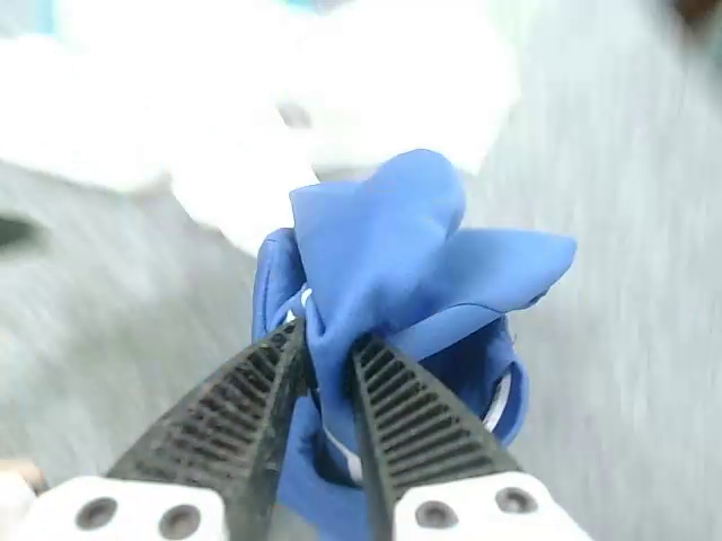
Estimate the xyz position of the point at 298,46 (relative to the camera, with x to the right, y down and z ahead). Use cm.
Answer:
(-4.2, -16.2, 38.3)

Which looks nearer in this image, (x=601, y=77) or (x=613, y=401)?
(x=613, y=401)

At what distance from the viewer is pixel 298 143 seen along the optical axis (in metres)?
0.36

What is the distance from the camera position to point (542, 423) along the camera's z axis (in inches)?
12.68

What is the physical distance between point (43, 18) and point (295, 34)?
181 mm

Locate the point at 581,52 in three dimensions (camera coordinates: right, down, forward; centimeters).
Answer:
(17.8, -16.7, 40.6)

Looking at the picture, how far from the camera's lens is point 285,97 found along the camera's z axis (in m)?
0.37

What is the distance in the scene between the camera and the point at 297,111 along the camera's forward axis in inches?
14.48

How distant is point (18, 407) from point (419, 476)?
297mm

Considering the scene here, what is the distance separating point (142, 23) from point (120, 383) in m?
0.26

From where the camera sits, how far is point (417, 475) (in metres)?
0.09

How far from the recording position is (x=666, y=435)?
32.8 cm

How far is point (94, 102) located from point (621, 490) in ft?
1.40

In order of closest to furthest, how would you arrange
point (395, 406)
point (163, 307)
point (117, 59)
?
1. point (395, 406)
2. point (163, 307)
3. point (117, 59)

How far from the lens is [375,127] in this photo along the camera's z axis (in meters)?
0.37

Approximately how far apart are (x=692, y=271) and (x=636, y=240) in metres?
0.04

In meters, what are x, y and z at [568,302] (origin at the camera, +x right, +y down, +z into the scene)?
(0.144, 0.026, 0.347)

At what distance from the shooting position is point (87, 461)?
29.2 cm

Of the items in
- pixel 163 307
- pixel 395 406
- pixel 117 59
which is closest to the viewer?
pixel 395 406

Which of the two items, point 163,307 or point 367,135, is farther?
point 367,135

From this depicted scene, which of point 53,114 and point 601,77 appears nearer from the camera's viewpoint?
point 53,114

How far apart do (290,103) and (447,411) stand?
1.027ft

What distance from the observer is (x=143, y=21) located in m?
0.38
